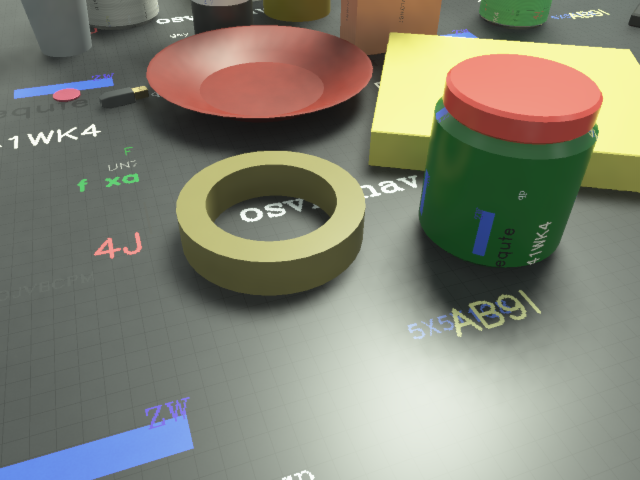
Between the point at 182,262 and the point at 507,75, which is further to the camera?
the point at 182,262

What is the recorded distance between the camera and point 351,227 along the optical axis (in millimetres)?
319

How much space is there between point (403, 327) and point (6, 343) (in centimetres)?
19.5

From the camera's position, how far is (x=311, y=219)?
14.29 inches

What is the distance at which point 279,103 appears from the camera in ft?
1.56

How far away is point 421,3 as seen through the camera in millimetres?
551

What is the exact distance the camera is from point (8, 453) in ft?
0.78

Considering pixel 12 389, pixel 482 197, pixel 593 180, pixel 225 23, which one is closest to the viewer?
pixel 12 389

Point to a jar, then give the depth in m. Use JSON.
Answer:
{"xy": [507, 157], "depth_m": 0.280}

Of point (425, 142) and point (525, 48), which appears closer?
point (425, 142)

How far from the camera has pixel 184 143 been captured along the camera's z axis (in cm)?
43.2

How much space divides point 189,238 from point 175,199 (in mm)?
74

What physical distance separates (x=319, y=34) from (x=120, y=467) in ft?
1.40

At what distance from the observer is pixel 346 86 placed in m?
0.48

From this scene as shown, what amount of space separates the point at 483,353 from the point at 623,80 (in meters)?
0.30

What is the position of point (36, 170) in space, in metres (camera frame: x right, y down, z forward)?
(-0.195, -0.048, 0.401)

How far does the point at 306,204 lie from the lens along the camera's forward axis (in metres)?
0.38

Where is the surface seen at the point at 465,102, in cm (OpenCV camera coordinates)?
(7.1, -6.7, 28.4)
